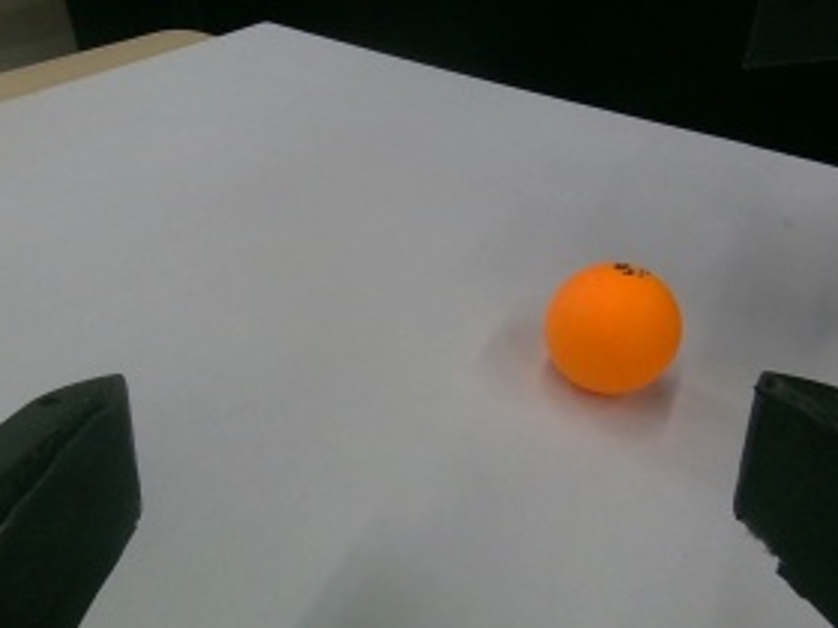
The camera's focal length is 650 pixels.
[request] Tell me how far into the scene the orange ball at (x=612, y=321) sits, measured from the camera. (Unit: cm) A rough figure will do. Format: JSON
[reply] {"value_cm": 18}
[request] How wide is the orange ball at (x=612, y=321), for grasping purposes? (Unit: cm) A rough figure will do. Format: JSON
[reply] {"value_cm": 4}
